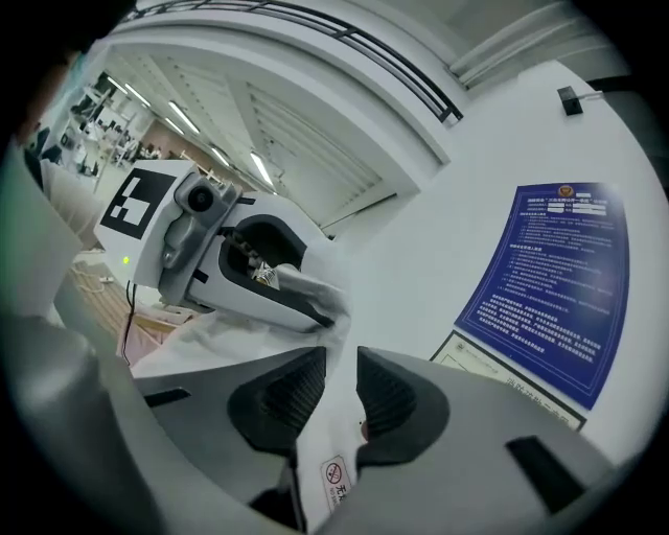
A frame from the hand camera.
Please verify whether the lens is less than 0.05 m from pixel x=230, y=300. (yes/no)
no
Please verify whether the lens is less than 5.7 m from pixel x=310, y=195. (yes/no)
yes
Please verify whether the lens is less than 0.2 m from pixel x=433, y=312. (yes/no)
no
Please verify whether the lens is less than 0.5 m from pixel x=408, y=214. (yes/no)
no
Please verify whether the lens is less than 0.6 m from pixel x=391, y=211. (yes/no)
no
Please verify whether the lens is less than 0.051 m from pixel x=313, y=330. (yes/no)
no
